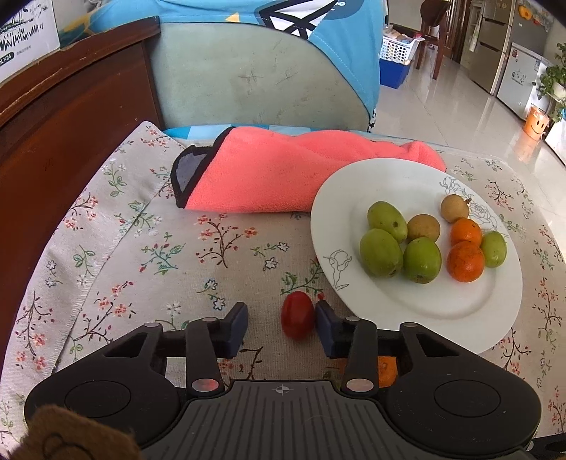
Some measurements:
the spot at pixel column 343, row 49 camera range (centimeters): 25
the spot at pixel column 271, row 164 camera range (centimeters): 23
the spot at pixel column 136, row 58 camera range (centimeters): 23
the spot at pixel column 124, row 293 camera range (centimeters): 17
